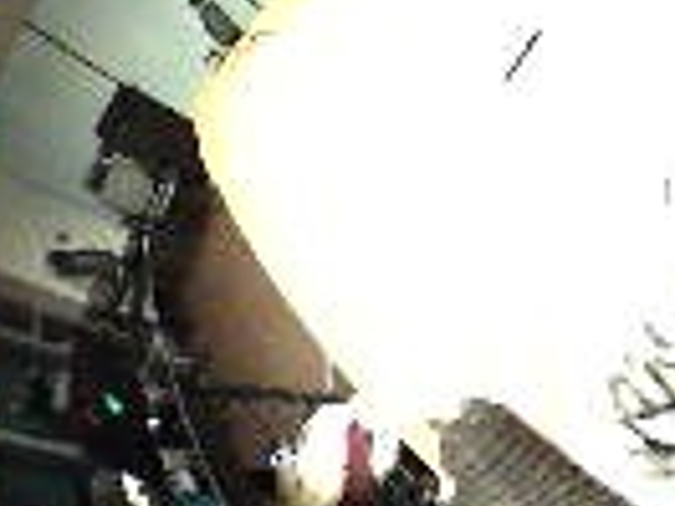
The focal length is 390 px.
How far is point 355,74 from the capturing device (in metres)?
1.076

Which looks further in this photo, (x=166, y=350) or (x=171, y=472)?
(x=166, y=350)

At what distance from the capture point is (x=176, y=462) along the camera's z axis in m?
0.784

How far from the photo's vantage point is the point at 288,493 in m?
1.271

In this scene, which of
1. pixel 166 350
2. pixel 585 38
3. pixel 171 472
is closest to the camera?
pixel 585 38

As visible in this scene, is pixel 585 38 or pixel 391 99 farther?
pixel 391 99

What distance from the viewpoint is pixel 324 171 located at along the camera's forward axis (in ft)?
3.230

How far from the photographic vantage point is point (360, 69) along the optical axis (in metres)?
1.066

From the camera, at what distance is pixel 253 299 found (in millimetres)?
2709

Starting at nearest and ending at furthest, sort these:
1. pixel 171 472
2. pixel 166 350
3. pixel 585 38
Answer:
pixel 585 38 → pixel 171 472 → pixel 166 350

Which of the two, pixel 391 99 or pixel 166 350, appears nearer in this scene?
pixel 391 99

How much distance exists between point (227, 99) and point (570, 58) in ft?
5.959

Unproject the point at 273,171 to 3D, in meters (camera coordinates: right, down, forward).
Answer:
(-0.201, -0.244, 1.215)

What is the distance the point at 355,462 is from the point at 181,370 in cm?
57.5

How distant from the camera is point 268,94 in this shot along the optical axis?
155.4 centimetres

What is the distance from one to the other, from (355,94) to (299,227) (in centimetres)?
38.7

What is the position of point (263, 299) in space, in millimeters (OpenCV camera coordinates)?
(-487, 292, 2612)

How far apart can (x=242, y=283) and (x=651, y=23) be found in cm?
280.6

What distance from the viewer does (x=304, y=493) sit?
4.029ft

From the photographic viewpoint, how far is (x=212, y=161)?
176.7cm

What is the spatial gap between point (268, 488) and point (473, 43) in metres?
1.542

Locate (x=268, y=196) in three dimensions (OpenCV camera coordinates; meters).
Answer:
(-0.206, -0.161, 1.176)

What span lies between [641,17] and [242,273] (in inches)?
110.96
